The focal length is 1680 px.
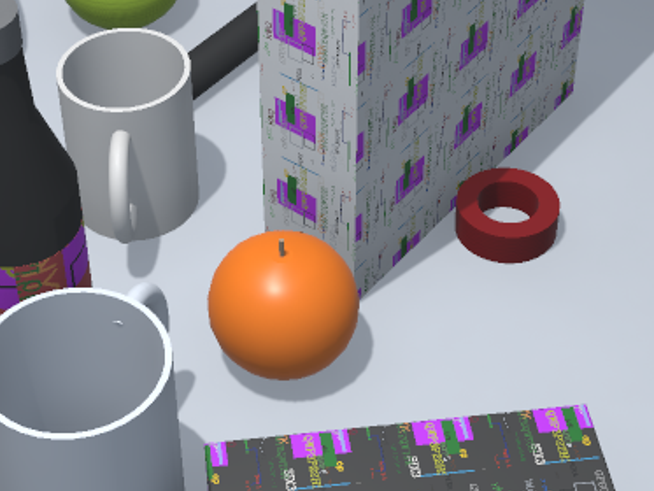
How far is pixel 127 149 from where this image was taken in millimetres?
836

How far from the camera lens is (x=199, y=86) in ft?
3.179

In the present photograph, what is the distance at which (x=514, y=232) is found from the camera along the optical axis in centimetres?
87.9

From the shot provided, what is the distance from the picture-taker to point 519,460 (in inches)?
29.51

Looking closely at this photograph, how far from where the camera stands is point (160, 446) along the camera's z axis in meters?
0.714

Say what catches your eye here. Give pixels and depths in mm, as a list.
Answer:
- mug (130, 135): 848 mm

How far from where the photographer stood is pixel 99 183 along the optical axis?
2.870ft
